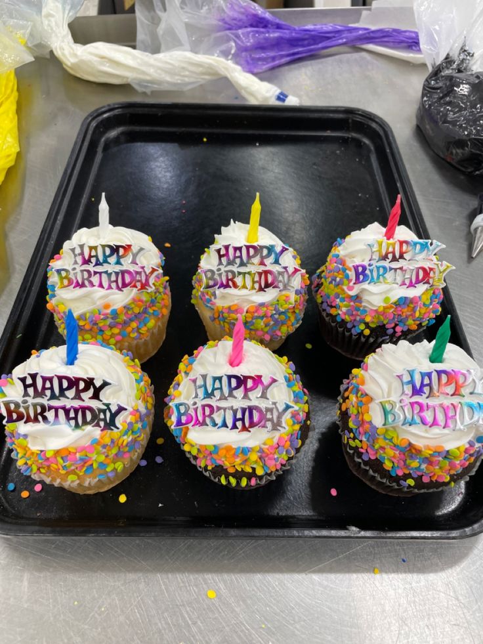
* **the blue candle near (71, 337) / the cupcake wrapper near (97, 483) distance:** 9.3 cm
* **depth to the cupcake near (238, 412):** 39.9 cm
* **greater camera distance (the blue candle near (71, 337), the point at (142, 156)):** the point at (142, 156)
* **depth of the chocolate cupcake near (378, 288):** 46.0 cm
